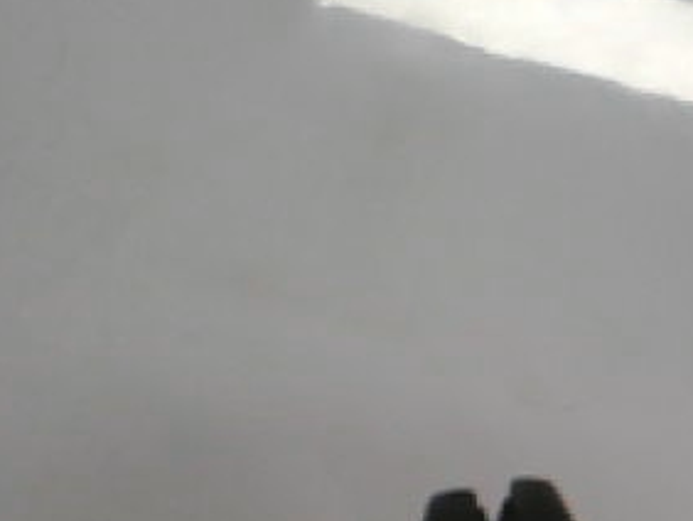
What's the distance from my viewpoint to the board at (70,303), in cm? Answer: 20.7 cm
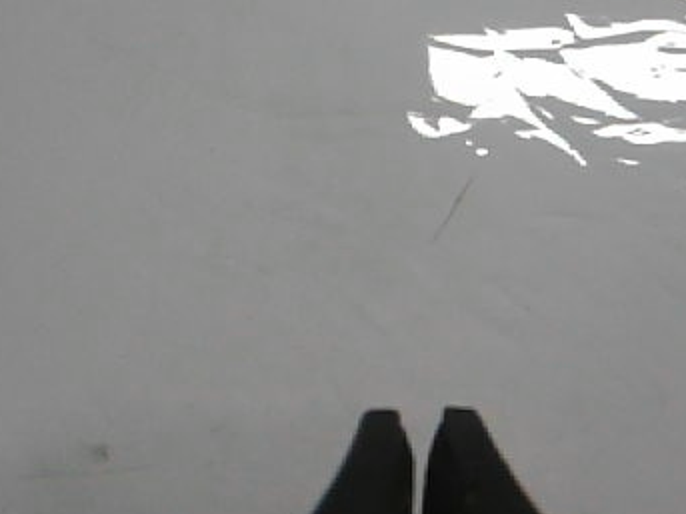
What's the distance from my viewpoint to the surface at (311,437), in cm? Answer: 19.4 cm
